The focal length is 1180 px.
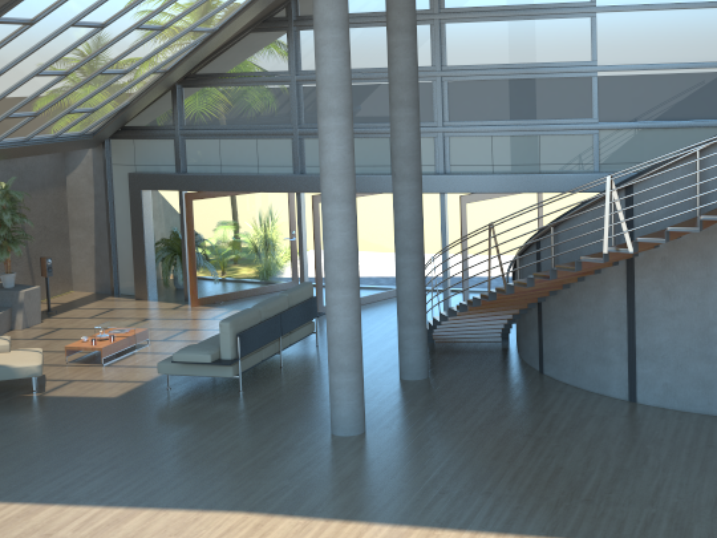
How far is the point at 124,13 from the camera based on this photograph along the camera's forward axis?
15.6 metres

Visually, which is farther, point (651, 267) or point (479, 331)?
point (479, 331)

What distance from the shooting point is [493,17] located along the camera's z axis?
18.0 m

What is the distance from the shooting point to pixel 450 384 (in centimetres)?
1481

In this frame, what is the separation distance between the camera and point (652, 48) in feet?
56.9

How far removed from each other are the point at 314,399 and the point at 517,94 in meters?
6.32

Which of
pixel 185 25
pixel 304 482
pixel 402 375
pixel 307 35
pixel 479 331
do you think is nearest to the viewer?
pixel 304 482

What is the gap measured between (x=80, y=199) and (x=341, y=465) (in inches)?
466

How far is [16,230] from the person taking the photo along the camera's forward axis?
1948 cm

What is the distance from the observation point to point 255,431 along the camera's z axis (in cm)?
1334

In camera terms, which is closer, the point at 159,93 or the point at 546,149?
the point at 546,149

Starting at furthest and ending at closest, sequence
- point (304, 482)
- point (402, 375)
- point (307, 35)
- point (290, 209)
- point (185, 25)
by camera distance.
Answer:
point (290, 209), point (307, 35), point (185, 25), point (402, 375), point (304, 482)

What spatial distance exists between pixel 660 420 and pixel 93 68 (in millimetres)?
9621

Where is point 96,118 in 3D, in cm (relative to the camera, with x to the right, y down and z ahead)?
(-442, -255, 2018)

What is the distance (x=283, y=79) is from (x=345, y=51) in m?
7.27

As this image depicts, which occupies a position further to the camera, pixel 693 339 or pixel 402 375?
pixel 402 375

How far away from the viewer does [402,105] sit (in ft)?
47.7

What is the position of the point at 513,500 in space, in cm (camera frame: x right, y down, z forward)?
(141, 210, 1082)

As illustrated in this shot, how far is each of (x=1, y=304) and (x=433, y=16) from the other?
27.4 feet

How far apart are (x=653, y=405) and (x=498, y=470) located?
2732mm

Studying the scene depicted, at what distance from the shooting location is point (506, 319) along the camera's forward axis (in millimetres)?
15442

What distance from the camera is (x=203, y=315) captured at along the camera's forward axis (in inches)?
781

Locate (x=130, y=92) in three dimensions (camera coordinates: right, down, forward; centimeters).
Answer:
(-375, -293, 1965)
